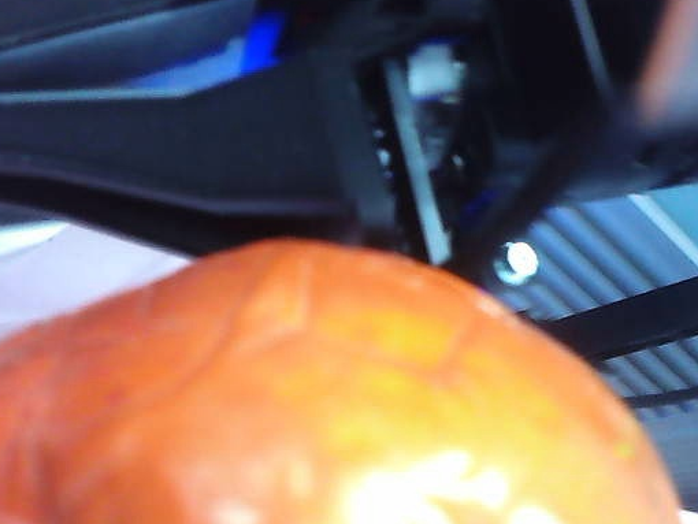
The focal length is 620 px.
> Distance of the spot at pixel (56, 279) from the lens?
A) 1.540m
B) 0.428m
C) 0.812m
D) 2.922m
B)
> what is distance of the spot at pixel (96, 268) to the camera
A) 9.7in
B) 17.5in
B)
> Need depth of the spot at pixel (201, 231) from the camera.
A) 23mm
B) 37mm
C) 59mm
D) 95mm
D)
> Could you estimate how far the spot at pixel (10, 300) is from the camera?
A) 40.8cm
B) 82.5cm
A)
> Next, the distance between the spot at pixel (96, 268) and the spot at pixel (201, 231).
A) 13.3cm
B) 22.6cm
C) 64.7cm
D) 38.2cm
D)
